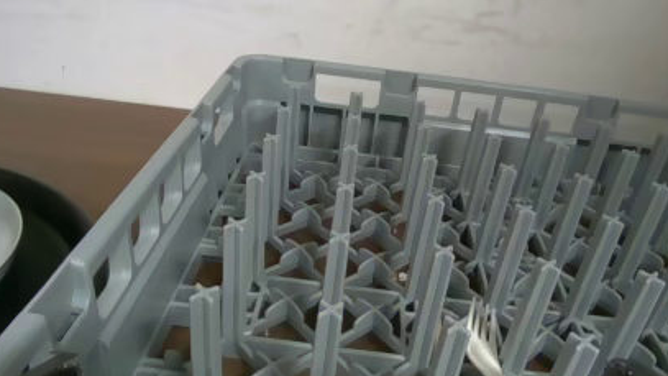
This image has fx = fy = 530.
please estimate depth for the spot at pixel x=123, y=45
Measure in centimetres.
Depth: 59.8 cm.

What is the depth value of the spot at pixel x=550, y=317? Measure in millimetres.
Roughly 347 mm from the viewpoint.

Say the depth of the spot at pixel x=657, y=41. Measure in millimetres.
Somewhere near 554 mm.

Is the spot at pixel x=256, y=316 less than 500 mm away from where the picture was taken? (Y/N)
Y

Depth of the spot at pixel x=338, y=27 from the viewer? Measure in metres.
Depth: 0.572 m.

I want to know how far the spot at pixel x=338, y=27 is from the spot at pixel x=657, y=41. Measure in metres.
About 0.337 m.

